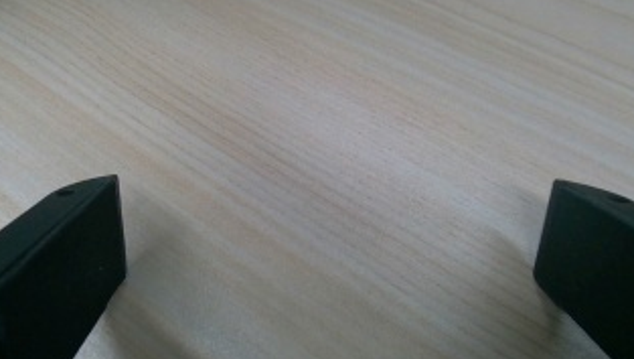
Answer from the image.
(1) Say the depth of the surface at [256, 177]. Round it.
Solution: The range from the camera to the surface at [256, 177] is 11 cm.
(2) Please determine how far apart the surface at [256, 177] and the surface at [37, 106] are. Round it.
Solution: The direct distance between the surface at [256, 177] and the surface at [37, 106] works out to 6 cm.
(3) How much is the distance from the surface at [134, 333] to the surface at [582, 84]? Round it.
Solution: The actual distance between the surface at [134, 333] and the surface at [582, 84] is close to 13 cm.
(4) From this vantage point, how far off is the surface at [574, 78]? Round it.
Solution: The camera sees the surface at [574, 78] at a depth of 13 cm.
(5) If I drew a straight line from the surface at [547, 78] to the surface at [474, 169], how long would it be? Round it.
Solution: The estimated distance from the surface at [474, 169] to the surface at [547, 78] is 4 cm.
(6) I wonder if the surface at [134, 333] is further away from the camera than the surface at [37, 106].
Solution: no
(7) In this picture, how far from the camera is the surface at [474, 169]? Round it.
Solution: From where the picture was taken, the surface at [474, 169] is about 12 cm away.
